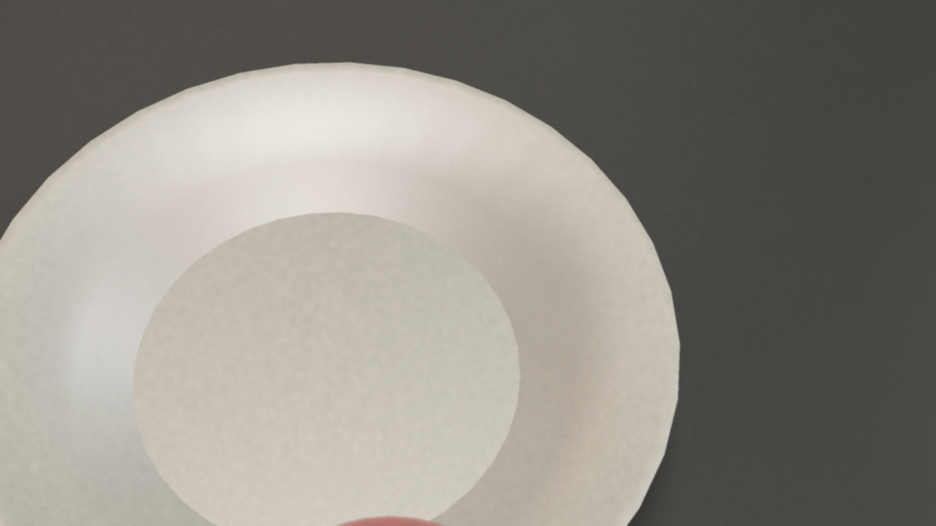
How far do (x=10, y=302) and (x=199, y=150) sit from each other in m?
0.064

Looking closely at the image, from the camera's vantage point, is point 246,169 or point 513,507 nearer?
point 513,507

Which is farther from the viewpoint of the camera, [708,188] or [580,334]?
[708,188]

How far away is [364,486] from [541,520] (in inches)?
1.71

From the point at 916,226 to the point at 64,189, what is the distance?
0.737 feet

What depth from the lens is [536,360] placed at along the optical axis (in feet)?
1.134

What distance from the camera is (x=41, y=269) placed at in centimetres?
34.3

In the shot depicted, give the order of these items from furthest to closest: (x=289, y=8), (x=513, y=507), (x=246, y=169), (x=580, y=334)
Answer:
(x=289, y=8) → (x=246, y=169) → (x=580, y=334) → (x=513, y=507)

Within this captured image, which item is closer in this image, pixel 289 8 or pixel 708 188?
pixel 708 188

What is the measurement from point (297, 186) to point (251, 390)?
0.060 metres

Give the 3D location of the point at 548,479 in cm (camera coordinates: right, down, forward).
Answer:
(1.8, 5.0, 32.2)

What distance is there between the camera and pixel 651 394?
1.065 ft

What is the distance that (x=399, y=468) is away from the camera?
33.1 centimetres

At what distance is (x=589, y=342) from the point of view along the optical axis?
1.120 ft

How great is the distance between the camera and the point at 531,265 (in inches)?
14.07

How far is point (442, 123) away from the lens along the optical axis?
0.372m

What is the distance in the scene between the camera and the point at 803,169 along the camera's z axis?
38.8 centimetres

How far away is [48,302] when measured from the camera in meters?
0.341

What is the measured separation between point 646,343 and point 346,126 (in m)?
0.102

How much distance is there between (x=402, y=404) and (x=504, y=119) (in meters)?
0.082

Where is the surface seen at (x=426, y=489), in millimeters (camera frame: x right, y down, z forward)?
(-10, 53, 328)

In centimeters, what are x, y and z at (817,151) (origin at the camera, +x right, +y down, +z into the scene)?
(9.8, -3.1, 39.1)

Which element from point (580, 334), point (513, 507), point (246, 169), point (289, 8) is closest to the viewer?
point (513, 507)
